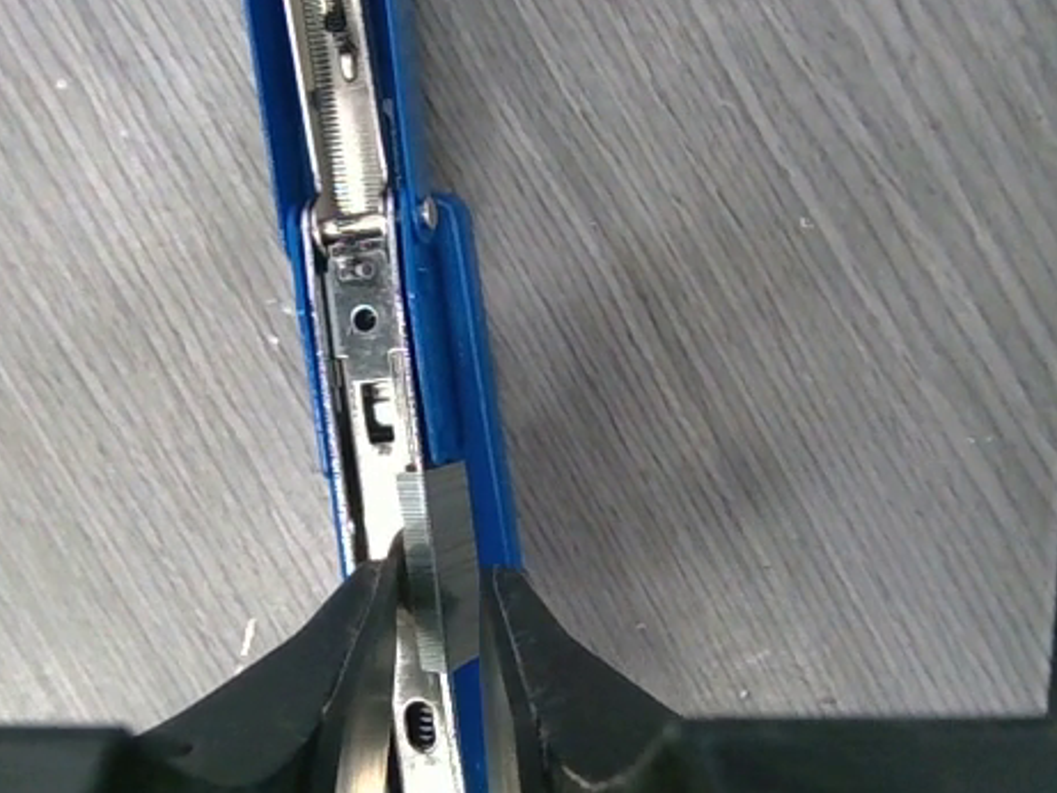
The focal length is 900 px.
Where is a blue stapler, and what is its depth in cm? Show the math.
Pixel: (393, 319)
Endpoints: (324, 461), (500, 432)
Apparent size = sqrt((500 - 324)**2 + (461 - 432)**2) = 178 px
Real size ~ 3.2 cm
Distance = focal length * real size / apparent size = 900 * 3.2 / 178 = 16.2 cm
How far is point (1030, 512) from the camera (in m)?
0.158
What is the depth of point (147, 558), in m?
0.192
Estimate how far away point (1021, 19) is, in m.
0.146
